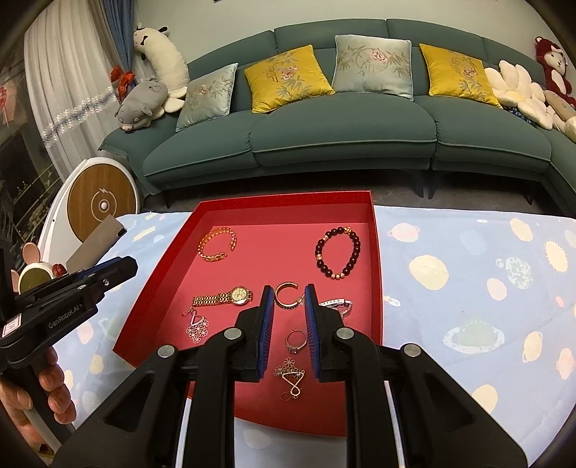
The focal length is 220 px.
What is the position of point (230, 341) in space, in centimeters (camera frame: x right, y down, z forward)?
(-2.1, 3.9, 7.3)

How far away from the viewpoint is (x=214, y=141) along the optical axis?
2.804ft

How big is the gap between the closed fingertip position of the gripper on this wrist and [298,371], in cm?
8.6

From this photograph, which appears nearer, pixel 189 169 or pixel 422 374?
pixel 422 374

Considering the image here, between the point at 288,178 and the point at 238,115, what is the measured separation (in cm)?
43.4

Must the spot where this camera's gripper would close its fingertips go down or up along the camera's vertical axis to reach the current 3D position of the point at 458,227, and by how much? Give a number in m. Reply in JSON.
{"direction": "up", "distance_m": 0.045}

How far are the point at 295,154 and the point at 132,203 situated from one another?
0.953 m

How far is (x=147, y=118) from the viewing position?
97.1 centimetres

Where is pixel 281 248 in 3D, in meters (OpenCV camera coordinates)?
(-0.008, 0.018, 0.274)

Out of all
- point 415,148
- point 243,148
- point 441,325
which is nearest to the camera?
point 441,325

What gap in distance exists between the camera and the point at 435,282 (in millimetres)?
188

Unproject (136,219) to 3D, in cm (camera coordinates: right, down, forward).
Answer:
(-36.8, -3.4, 44.5)

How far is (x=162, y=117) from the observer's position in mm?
1107

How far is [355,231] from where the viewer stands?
26.4 cm

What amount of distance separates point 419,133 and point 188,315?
31.84 inches

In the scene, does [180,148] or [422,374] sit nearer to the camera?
[422,374]

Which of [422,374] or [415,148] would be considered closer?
[422,374]

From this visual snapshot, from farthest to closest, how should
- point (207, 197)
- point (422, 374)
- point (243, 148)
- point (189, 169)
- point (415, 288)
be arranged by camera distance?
1. point (207, 197)
2. point (189, 169)
3. point (243, 148)
4. point (415, 288)
5. point (422, 374)

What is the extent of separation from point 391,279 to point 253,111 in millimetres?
1069

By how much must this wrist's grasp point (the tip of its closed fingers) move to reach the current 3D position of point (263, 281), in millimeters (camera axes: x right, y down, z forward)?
(-28, 17, 114)

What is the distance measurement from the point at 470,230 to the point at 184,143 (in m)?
1.112

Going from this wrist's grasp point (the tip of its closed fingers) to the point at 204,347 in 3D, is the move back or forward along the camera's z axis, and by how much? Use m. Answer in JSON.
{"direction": "back", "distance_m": 0.061}

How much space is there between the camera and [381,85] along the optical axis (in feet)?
2.651

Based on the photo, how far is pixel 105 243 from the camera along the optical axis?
0.386 m

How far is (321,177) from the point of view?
3.624 ft

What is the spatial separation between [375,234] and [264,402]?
181 mm

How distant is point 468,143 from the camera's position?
21.05 inches
